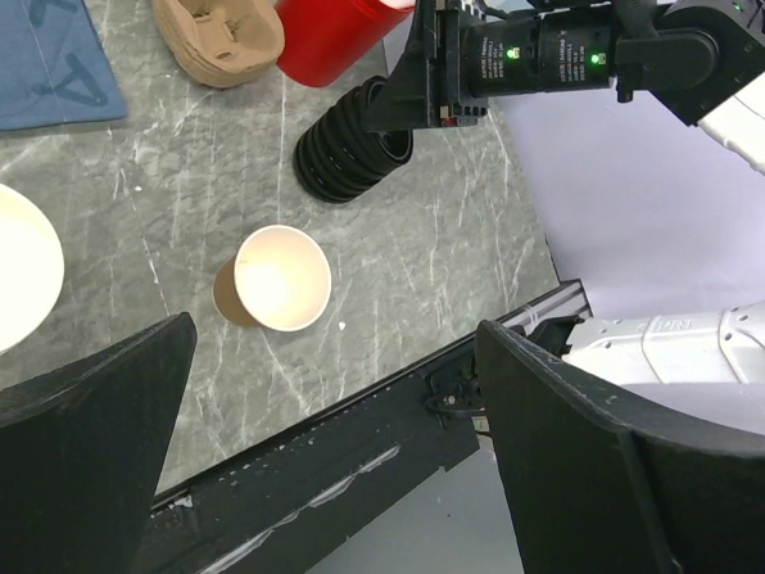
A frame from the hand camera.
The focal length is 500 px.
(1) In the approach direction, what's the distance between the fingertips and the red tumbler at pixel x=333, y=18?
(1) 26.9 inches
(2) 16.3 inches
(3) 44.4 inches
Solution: 2
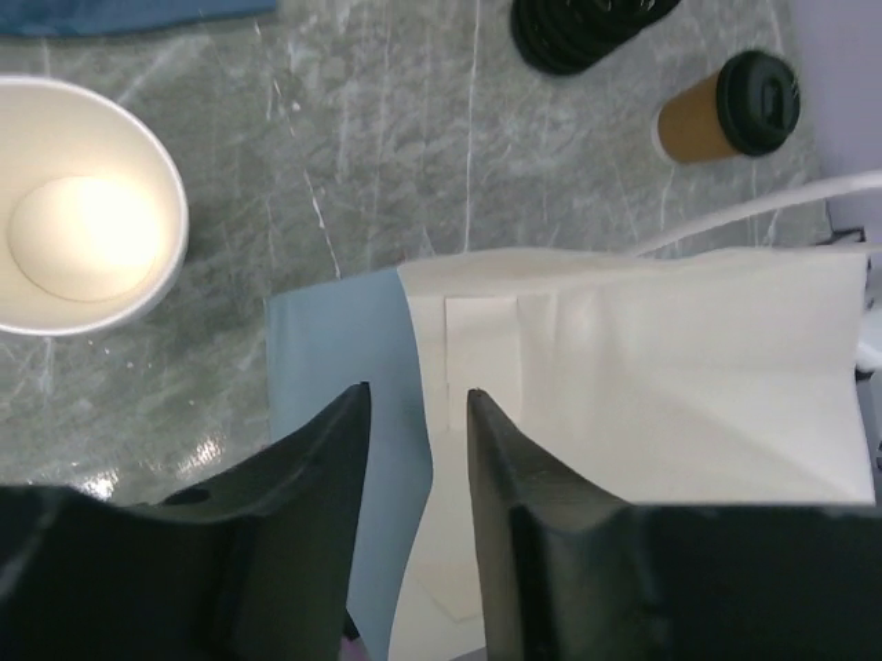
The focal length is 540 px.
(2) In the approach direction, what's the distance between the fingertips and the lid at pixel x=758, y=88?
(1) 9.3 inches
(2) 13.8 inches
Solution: 2
